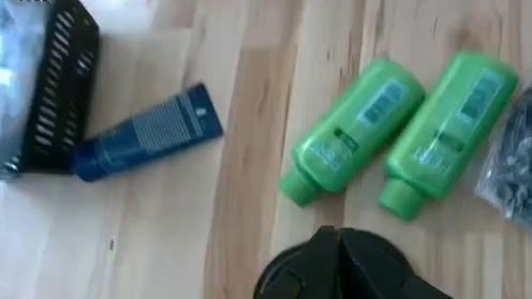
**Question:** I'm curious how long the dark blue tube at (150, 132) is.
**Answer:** ~105 millimetres

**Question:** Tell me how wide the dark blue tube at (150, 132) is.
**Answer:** ~35 millimetres

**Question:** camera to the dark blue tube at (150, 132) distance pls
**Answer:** ~240 millimetres

